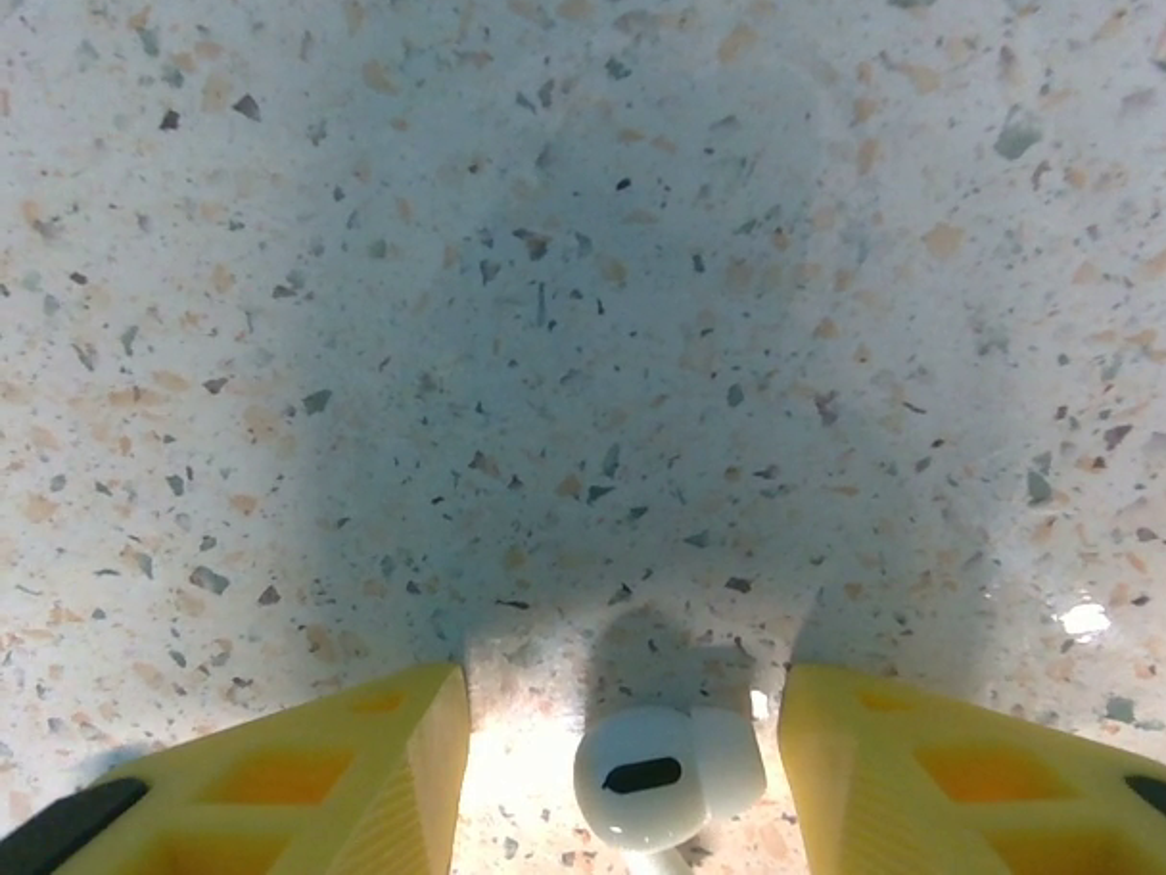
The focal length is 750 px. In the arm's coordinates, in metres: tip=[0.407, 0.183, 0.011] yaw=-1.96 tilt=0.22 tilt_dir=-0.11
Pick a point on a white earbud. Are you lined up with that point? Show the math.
White earbud: at (662, 780)
Going straight down, the gripper lands at: (627, 701)
Offset right in the image ~ 0.005 m
Offset up in the image ~ -0.001 m
Image right, in the arm's axes = (cos(yaw), sin(yaw)) = (cos(-1.96), sin(-1.96)) = (-0.379, -0.925)
Image up, in the arm's axes = (-sin(yaw), cos(yaw)) = (0.925, -0.379)
Move = offset right * image right + offset up * image up = 0.005 * (-0.379, -0.925) + (-0.001) * (0.925, -0.379) = (-0.003, -0.004) m
Goal = tip + move = (0.407, 0.183) + (-0.003, -0.004) = (0.404, 0.179) m
Length of the move = sqrt((-0.003)**2 + (-0.004)**2) = 0.005 m
Lined up (within 0.02 m)? 0.005 < 0.02, so yes
